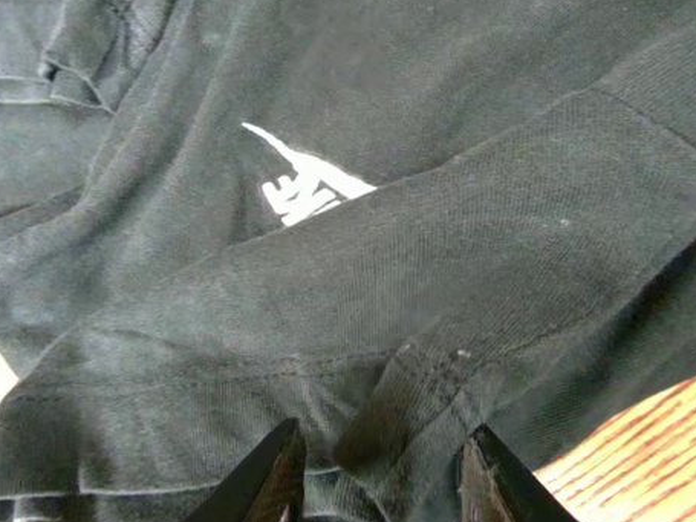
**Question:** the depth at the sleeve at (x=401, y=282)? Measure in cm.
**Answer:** 11

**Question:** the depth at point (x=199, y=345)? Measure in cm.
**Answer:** 12

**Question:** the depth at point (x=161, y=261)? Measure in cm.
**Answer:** 14

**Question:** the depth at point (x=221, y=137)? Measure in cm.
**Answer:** 13

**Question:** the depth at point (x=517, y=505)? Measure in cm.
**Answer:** 6

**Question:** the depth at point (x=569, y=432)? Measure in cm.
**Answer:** 10

